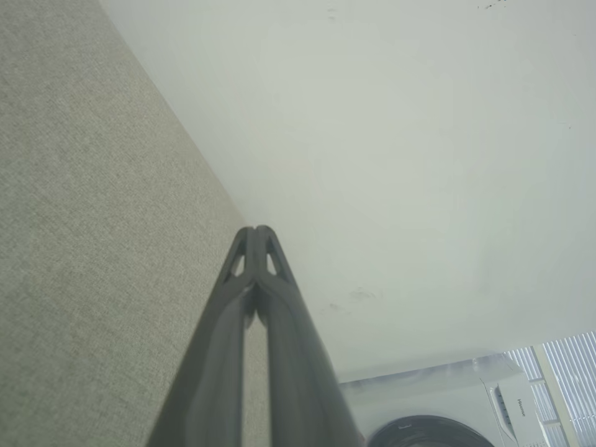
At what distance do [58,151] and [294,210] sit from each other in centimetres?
57.5

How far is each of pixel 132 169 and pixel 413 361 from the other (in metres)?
1.19

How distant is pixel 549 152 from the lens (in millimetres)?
669

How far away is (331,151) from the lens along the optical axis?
64.4cm

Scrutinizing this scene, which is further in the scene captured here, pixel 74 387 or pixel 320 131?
pixel 320 131

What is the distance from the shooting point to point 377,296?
923 mm

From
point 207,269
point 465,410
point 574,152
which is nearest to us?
point 207,269

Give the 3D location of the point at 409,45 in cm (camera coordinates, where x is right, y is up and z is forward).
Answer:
(19.3, 30.9, 53.4)

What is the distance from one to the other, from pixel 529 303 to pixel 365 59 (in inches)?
34.27

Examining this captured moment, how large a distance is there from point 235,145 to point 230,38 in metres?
0.20

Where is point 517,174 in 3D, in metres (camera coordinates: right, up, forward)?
(0.475, 0.107, 0.697)

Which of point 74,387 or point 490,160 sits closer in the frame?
point 74,387

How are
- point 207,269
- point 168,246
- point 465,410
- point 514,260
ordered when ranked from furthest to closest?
point 465,410 > point 514,260 > point 207,269 > point 168,246

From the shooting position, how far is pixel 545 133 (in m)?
0.64

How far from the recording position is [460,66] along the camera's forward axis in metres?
0.56

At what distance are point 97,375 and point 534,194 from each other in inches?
34.37

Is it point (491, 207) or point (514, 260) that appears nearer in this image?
point (491, 207)

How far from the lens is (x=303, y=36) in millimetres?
516

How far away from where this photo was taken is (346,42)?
0.53 m

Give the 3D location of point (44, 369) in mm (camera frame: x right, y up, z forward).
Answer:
(-121, -71, 133)

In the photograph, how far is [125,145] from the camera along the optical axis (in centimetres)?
23.9

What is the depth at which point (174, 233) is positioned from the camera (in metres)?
0.26

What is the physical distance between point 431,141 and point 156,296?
0.61 metres
